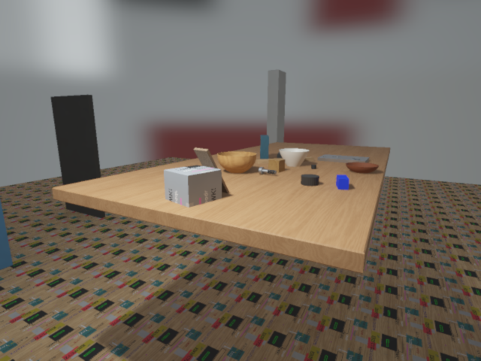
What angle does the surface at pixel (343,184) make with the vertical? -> 0 degrees.
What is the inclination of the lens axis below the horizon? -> 13 degrees.
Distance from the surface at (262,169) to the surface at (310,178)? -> 17 cm.
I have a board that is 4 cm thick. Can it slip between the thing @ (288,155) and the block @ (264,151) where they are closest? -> Yes.
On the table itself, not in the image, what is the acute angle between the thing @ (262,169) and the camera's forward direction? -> 57 degrees.
